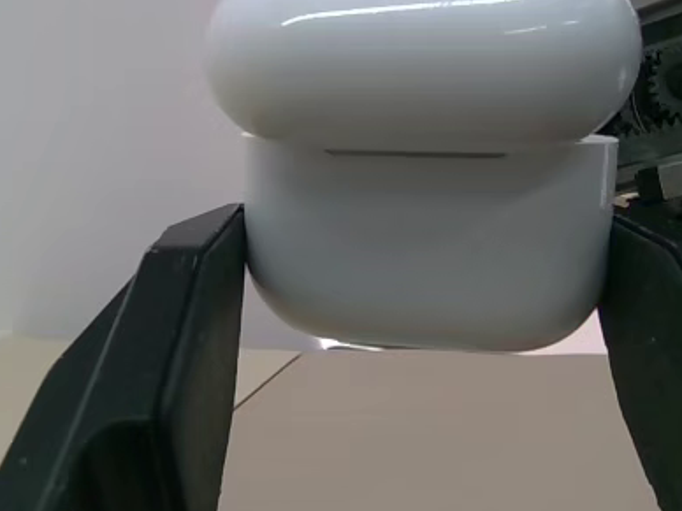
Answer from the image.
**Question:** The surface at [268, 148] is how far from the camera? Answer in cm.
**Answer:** 9

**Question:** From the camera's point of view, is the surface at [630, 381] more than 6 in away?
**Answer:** No

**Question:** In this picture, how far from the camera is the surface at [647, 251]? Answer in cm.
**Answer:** 8

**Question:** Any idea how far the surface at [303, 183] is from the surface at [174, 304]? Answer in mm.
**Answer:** 27

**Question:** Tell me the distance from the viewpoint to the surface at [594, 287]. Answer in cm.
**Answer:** 9

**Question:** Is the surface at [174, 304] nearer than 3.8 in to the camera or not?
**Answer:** Yes

